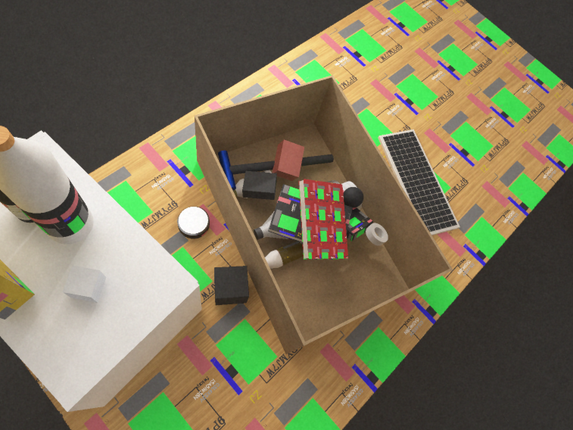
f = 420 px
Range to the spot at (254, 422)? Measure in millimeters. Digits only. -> 979
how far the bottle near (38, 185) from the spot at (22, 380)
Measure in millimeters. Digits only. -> 1295
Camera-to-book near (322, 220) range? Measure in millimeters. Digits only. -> 978
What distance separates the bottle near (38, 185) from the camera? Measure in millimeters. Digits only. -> 600
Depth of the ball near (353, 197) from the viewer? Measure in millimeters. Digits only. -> 1092
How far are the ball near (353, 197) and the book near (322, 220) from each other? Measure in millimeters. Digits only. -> 157
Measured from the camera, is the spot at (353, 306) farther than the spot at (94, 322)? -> yes
